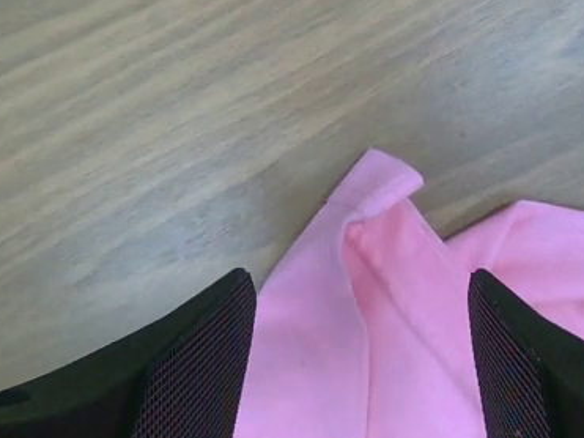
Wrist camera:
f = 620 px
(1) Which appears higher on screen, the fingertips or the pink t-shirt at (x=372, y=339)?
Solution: the fingertips
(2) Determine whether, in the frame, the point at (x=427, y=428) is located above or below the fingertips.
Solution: below
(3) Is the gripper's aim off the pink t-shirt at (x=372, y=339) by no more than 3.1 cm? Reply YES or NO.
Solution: NO
